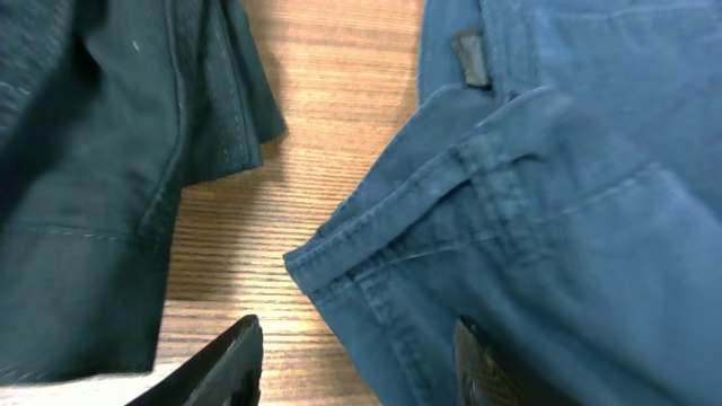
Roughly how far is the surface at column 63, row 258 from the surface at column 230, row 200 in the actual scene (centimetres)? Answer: 7.1
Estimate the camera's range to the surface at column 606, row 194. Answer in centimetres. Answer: 10.1
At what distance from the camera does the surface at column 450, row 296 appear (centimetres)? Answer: 11.8
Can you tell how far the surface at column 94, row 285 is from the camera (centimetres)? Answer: 8.9
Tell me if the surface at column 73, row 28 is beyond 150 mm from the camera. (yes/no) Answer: no
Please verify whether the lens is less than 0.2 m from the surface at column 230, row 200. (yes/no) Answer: yes
